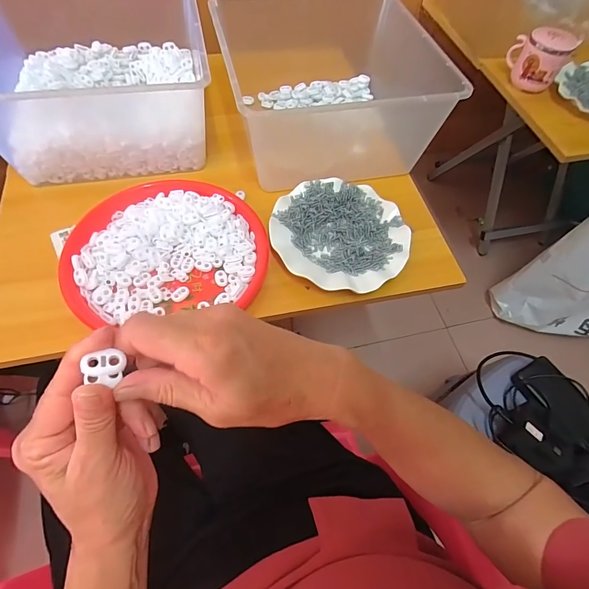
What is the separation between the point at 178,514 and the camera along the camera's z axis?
40.2 centimetres

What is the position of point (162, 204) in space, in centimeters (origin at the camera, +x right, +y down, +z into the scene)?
(-17.2, -11.7, 47.4)

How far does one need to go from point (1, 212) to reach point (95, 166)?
0.137 metres

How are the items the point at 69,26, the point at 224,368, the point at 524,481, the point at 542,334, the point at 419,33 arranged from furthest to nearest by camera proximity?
1. the point at 542,334
2. the point at 69,26
3. the point at 419,33
4. the point at 524,481
5. the point at 224,368

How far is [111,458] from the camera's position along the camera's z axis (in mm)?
206

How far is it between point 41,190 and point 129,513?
0.495 m

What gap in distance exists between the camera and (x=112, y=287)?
430 mm

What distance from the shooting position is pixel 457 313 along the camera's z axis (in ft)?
3.239

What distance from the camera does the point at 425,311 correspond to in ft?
3.402

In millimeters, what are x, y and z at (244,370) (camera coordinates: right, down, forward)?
(-27, 42, 200)

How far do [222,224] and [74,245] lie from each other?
0.587 ft

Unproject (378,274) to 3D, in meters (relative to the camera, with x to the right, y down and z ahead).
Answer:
(0.104, -0.024, 0.454)

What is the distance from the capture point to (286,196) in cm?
50.7

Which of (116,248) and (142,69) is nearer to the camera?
(116,248)

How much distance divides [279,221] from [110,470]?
0.350 meters

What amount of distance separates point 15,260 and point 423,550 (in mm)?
569

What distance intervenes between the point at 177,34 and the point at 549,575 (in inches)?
30.85

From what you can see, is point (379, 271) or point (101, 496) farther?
point (379, 271)

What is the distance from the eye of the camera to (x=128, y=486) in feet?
0.707

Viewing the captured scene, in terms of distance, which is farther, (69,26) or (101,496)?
(69,26)

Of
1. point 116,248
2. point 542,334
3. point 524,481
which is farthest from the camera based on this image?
point 542,334

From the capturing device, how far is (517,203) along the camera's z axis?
103.9 centimetres

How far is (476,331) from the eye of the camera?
95.7 centimetres
